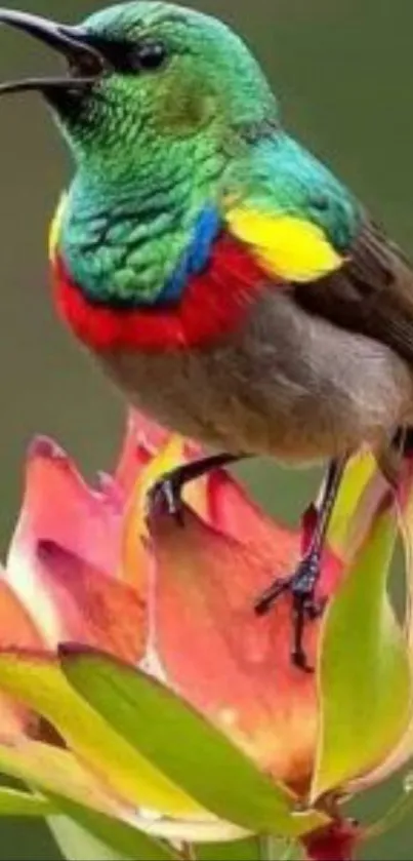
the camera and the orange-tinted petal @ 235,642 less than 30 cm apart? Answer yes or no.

No

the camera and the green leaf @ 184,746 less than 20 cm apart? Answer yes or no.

No

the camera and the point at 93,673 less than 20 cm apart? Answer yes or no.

No

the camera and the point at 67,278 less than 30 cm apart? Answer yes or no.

No

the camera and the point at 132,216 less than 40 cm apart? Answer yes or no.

No

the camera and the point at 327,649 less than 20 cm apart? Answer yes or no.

No

